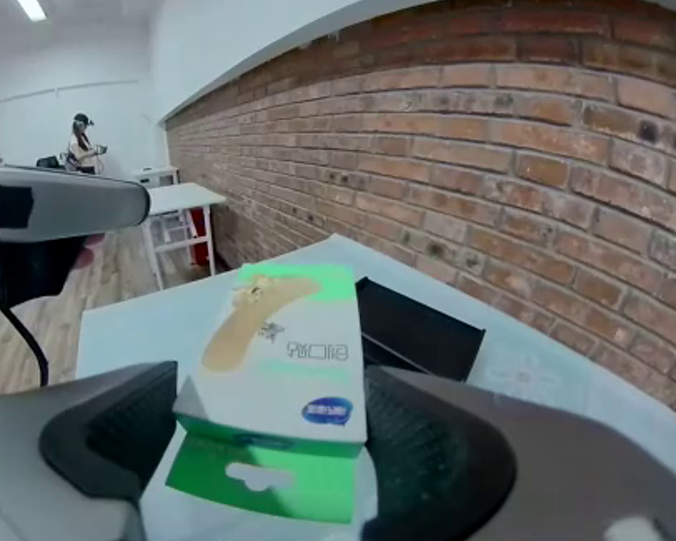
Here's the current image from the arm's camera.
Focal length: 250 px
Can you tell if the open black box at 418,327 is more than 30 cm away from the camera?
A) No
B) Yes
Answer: B
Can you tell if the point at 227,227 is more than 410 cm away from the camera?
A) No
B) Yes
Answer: A
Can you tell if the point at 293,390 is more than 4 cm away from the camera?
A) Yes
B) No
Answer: A
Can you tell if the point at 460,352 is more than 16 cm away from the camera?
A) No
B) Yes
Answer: B
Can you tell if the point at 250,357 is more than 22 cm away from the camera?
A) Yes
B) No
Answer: B
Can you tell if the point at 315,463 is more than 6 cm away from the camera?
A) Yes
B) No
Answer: A
